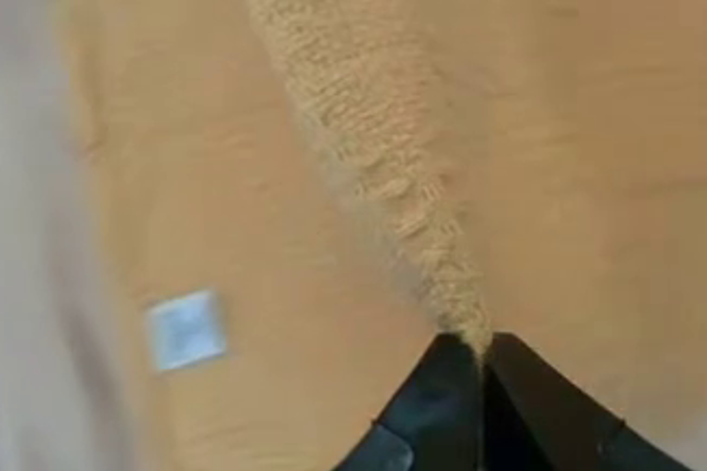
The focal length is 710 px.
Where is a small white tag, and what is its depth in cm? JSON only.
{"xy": [187, 328], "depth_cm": 26.9}
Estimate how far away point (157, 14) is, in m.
0.278
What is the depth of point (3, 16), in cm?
29.4
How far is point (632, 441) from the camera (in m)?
0.069
